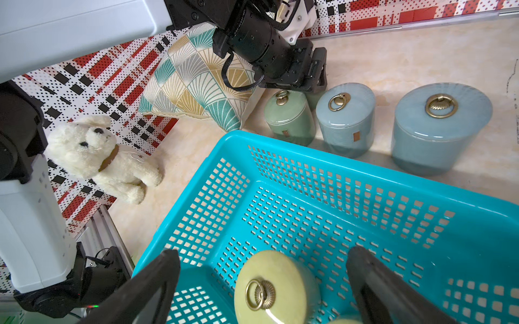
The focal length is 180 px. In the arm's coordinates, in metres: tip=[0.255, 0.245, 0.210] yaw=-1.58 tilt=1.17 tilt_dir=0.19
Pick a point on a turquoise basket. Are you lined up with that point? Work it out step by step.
Turquoise basket: at (337, 162)
Spot straight below the gripper: (325, 292)
Error right in the picture ~ 0.052 m
Error up in the picture ~ 0.105 m
Picture right, in the arm's axes = (cos(yaw), sin(yaw)) = (cos(-1.58), sin(-1.58)) = (-0.009, -1.000)
Picture up, in the arm's axes = (-sin(yaw), cos(yaw)) = (1.000, -0.009)
Move = error right * picture right + error up * picture up = 0.052 * (-0.009, -1.000) + 0.105 * (1.000, -0.009) = (0.105, -0.053) m
Target = tip + move = (0.255, 0.245) + (0.105, -0.053) = (0.360, 0.192) m
Distance to move = sqrt(0.105**2 + (-0.053)**2) = 0.118 m
Lined up (within 0.02 m)? 0.118 >= 0.02, so no
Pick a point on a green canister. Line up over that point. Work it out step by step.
Green canister: at (289, 120)
Spot straight below the gripper: (325, 292)
Error right in the picture ~ 0.002 m
Error up in the picture ~ 0.214 m
Picture right, in the arm's axes = (cos(yaw), sin(yaw)) = (cos(-1.58), sin(-1.58)) = (-0.009, -1.000)
Picture up, in the arm's axes = (-sin(yaw), cos(yaw)) = (1.000, -0.009)
Move = error right * picture right + error up * picture up = 0.002 * (-0.009, -1.000) + 0.214 * (1.000, -0.009) = (0.214, -0.004) m
Target = tip + move = (0.255, 0.245) + (0.214, -0.004) = (0.469, 0.241) m
Distance to move = sqrt(0.214**2 + (-0.004)**2) = 0.214 m
Lined up before the move (within 0.02 m)? 0.214 >= 0.02, so no
